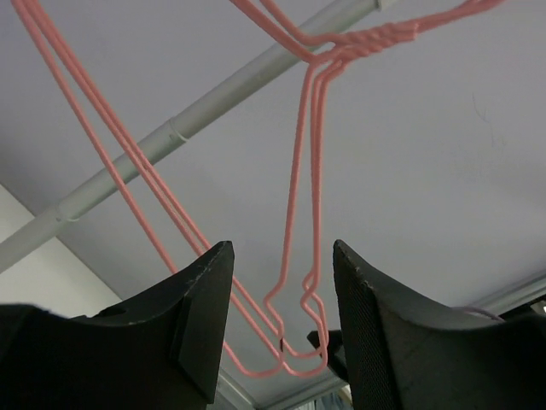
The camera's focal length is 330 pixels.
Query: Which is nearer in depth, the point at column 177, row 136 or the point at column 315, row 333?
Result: the point at column 177, row 136
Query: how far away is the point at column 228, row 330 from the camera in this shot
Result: 74.6 centimeters
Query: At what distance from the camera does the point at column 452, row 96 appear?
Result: 57.5 centimeters
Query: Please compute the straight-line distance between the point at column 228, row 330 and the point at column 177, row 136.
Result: 58.4 centimeters
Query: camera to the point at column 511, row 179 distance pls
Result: 63.7 centimeters
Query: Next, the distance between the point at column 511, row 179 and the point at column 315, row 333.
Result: 50.2 centimeters
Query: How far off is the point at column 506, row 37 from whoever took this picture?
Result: 54.2 centimeters
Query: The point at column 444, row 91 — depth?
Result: 57.1 centimeters
